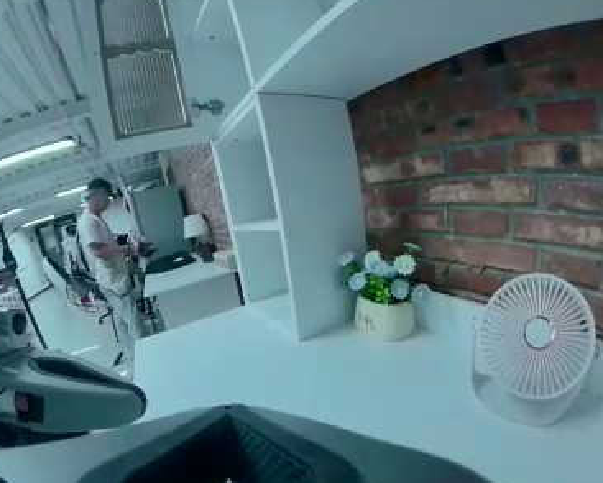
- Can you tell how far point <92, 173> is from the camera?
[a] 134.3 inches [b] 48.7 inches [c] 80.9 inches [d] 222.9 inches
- a
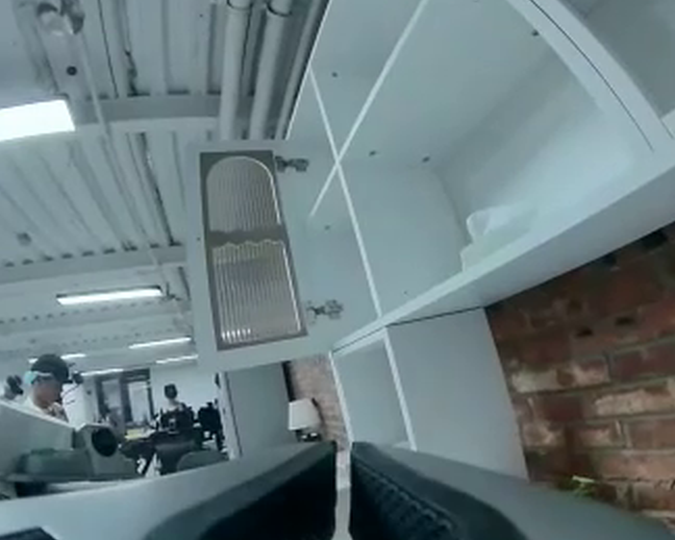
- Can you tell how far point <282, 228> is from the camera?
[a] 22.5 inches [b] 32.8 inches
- b
